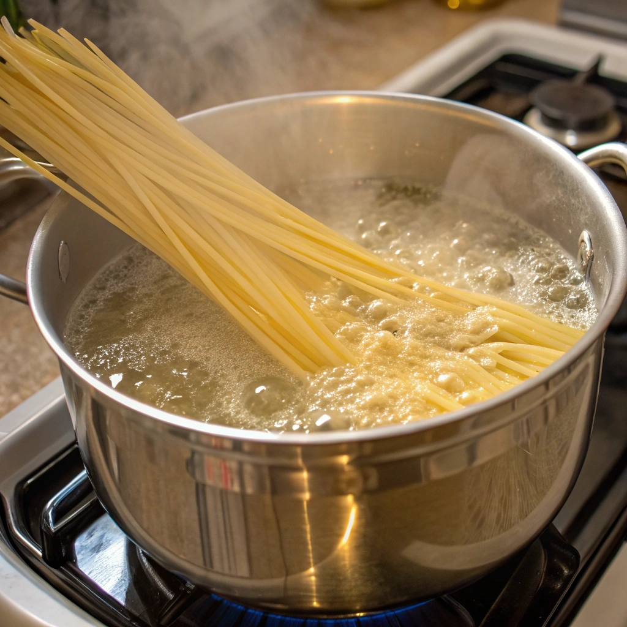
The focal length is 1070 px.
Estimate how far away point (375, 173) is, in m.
0.713
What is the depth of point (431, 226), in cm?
67.9
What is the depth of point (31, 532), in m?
0.575
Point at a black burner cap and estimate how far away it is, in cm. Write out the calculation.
Location: (572, 105)
Edge pixels: (529, 98), (611, 110)
Span in the image = √((611 − 529)² + (110 − 98)²) = 83 px
Actual span ≈ 6.3 cm
Distance from the camera = focal length × actual span / span in the image = 1070 × 6.3 / 83 = 81.2 cm
